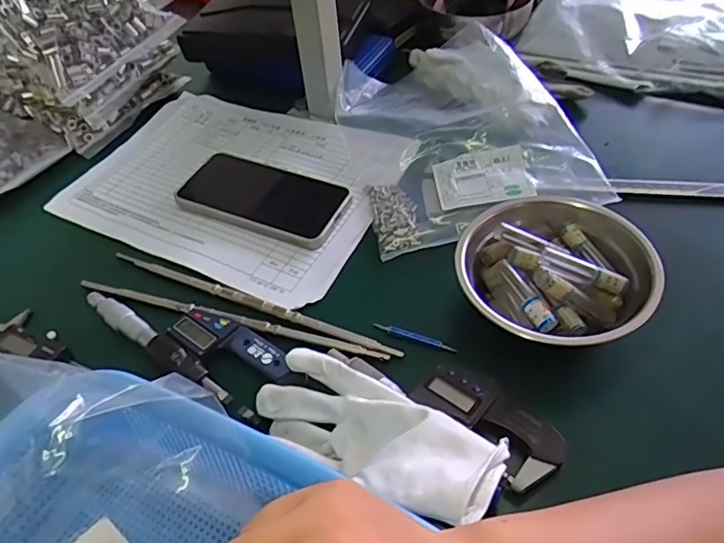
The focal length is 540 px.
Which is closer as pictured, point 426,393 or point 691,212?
point 426,393

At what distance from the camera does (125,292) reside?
427 millimetres

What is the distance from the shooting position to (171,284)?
43.3cm

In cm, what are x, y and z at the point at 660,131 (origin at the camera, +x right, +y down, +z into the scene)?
(29.6, -14.0, 53.2)

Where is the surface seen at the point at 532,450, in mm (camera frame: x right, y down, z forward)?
(98, 103, 309)

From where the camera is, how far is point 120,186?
526mm

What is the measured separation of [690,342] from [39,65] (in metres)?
0.591

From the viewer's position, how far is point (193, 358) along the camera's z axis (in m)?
0.369

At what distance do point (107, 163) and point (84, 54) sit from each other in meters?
0.104

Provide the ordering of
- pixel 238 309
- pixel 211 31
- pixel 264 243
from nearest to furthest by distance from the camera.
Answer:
1. pixel 238 309
2. pixel 264 243
3. pixel 211 31

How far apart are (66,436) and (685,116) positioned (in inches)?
21.51

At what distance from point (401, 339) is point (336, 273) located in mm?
83

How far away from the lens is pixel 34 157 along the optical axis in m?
0.546

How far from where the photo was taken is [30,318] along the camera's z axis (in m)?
0.425

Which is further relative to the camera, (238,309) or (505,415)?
(238,309)

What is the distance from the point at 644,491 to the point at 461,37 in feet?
1.613

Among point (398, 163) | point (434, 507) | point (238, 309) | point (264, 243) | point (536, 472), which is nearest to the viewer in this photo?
point (434, 507)

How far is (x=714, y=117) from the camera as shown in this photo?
0.472 meters

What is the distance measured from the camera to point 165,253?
1.505 feet

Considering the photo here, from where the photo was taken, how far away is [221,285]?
42.4 centimetres

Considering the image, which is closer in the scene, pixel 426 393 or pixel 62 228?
pixel 426 393

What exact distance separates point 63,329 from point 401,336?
0.266m

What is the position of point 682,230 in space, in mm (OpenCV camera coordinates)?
(253, -33, 424)
